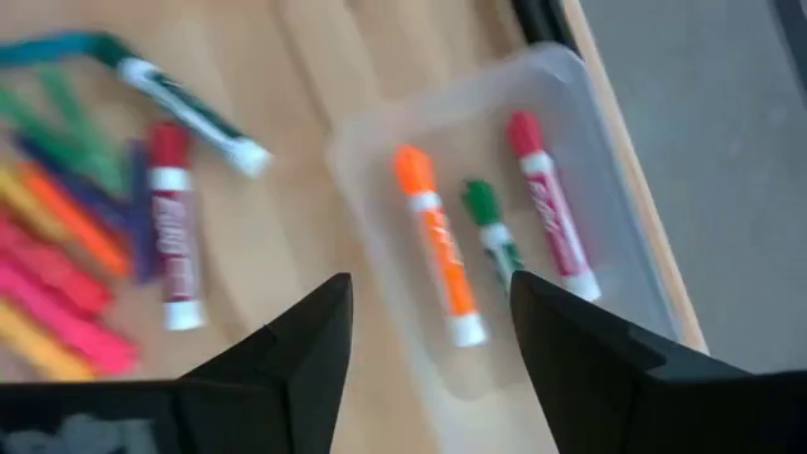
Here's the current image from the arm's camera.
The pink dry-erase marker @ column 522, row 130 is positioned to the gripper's right.
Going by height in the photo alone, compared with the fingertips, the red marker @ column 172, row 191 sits higher.
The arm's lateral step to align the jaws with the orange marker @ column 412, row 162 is 0.3 cm left.
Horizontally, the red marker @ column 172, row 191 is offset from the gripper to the left.
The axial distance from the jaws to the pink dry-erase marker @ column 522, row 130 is 15.0 cm.
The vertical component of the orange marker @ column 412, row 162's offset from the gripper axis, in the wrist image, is 0.5 cm up.
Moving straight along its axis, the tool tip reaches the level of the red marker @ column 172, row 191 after 13.0 cm.
